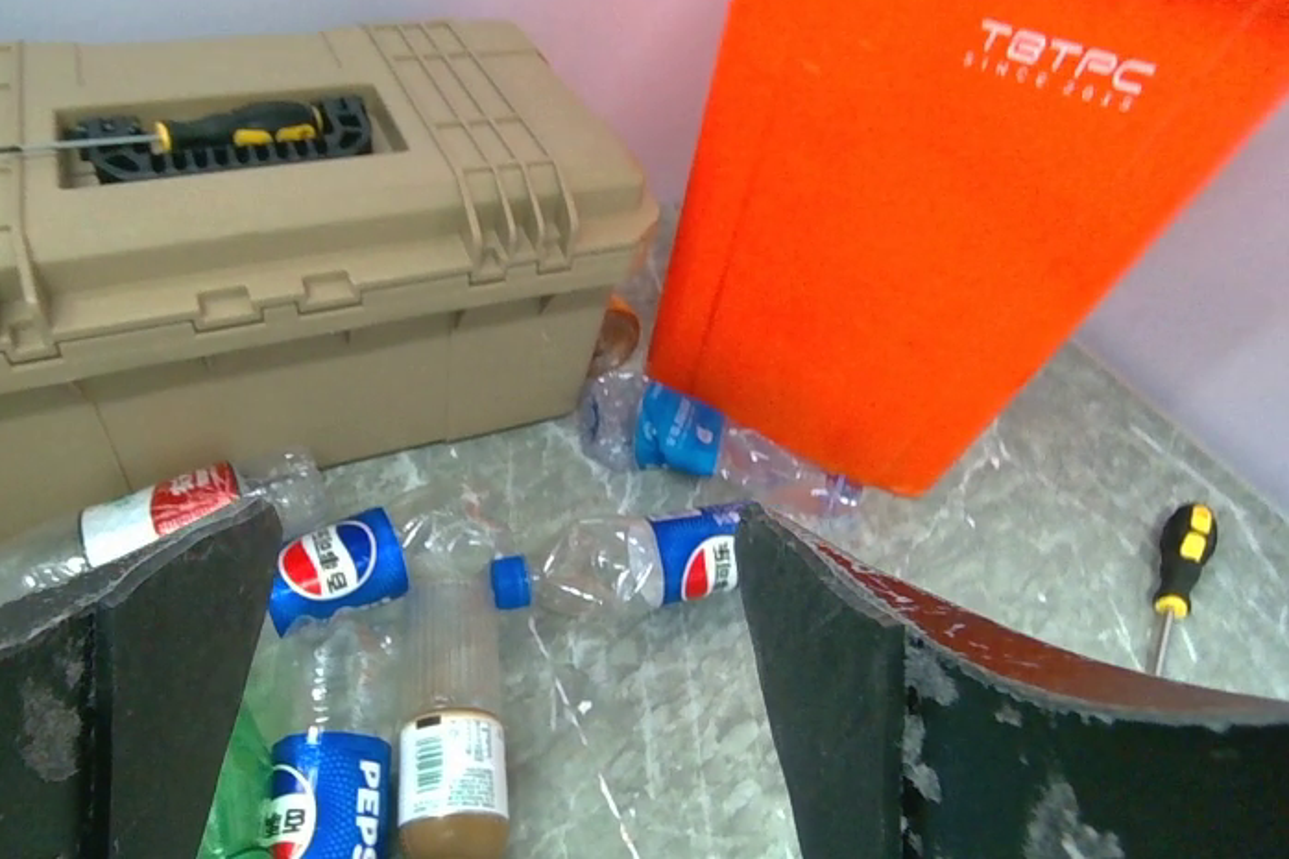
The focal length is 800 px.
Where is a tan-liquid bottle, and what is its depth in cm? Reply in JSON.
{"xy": [449, 739], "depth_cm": 38.2}
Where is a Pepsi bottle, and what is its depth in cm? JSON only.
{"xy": [628, 564], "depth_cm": 45.8}
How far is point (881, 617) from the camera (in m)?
0.089
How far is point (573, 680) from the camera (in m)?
0.464
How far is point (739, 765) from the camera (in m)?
0.441
